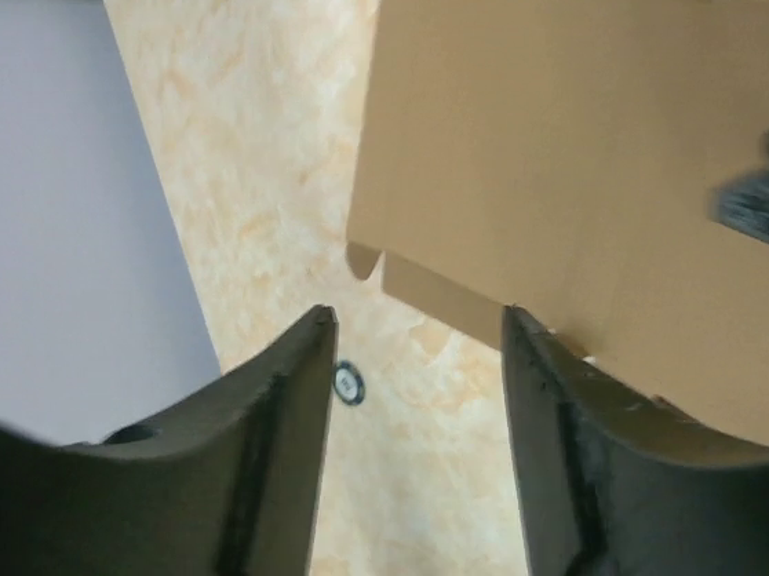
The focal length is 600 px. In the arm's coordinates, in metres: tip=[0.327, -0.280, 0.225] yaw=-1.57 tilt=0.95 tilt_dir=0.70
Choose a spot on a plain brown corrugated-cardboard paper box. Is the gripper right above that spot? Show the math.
Plain brown corrugated-cardboard paper box: at (580, 94)
Where the gripper would land: (689, 226)
Offset right in the image ≈ -0.061 m
Offset up in the image ≈ 0.066 m
Image right, in the arm's axes = (cos(yaw), sin(yaw)) = (cos(-1.57), sin(-1.57)) = (0.001, -1.000)
Image up, in the arm's axes = (-sin(yaw), cos(yaw)) = (1.000, 0.001)
Move = offset right × image right + offset up × image up = -0.061 × (0.001, -1.000) + 0.066 × (1.000, 0.001) = (0.066, 0.061) m
Goal = tip + move = (0.327, -0.280) + (0.066, 0.061) = (0.393, -0.219) m
Length of the move = √(0.066² + 0.061²) = 0.090 m
Lined up (within 0.02 m)? 0.090 ≥ 0.02, so no
